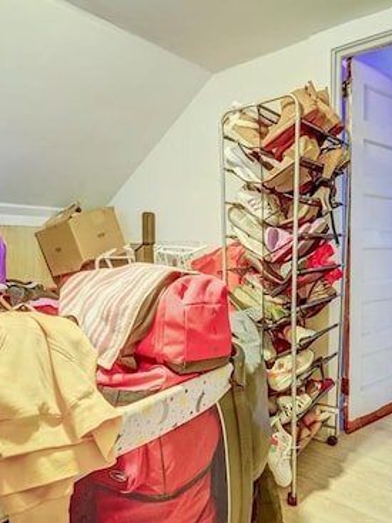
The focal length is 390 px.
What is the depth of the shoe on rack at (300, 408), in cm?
166.0
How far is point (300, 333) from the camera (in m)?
1.776
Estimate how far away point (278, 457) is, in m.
1.482
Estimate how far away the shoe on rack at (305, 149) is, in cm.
164.9
